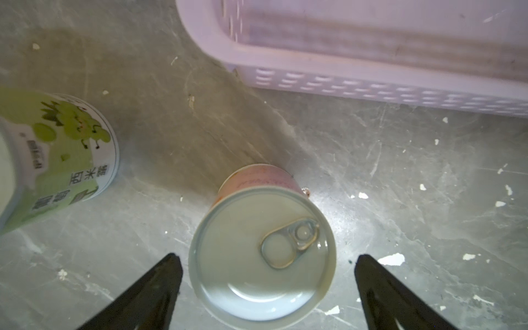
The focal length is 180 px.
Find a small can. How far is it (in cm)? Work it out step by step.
Location: (263, 251)
Edges: (204, 218), (328, 289)
Size in the image = √((328 − 204)² + (289 − 218)²) = 143 px
Real size ≈ 7.5 cm
Depth = focal length × real size / size in the image = 180 × 7.5 / 143 = 9.4 cm
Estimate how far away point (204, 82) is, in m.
0.137
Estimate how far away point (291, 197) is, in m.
0.093
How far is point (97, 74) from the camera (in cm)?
13.1
